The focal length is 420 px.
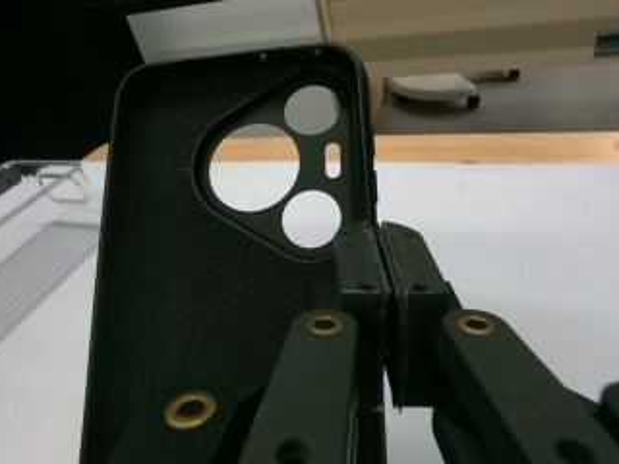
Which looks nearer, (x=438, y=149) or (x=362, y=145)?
(x=362, y=145)

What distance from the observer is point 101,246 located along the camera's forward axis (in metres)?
0.10

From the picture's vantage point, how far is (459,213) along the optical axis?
0.33m

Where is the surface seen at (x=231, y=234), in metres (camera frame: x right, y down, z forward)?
(-0.018, 0.001, 0.101)

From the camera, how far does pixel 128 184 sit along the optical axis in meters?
0.11

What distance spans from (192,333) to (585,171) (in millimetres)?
361

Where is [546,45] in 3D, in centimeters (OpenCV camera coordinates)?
(70.2, -55.4, 119.2)

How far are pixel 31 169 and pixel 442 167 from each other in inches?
15.21

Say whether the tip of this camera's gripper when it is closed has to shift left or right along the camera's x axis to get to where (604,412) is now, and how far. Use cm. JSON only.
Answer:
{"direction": "right", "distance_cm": 2.1}

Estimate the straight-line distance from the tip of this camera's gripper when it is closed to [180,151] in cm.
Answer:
5.7

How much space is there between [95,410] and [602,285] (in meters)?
0.28

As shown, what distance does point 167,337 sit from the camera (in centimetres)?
9.4

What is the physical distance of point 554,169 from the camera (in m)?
0.35

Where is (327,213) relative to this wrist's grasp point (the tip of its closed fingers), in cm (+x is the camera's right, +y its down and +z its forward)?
(0.0, -2.3, 26.1)

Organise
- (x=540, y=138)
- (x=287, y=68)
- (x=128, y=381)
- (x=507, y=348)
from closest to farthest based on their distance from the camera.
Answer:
(x=507, y=348)
(x=128, y=381)
(x=287, y=68)
(x=540, y=138)

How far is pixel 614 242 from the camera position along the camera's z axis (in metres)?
0.27

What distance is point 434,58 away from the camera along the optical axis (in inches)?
52.64

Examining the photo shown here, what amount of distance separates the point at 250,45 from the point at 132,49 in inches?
15.07

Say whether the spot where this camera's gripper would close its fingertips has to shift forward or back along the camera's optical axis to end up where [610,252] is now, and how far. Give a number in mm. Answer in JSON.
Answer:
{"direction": "forward", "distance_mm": 154}

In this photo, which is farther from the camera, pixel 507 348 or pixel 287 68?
pixel 287 68

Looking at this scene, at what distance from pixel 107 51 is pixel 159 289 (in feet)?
4.90

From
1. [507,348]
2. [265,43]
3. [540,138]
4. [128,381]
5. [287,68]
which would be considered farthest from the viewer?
[265,43]

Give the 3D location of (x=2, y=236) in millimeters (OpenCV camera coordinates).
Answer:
(-322, 5, 463)

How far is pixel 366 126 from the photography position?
10.1 centimetres

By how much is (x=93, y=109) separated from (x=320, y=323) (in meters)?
1.58

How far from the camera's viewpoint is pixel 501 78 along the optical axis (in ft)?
6.36

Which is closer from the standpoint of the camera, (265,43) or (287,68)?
(287,68)
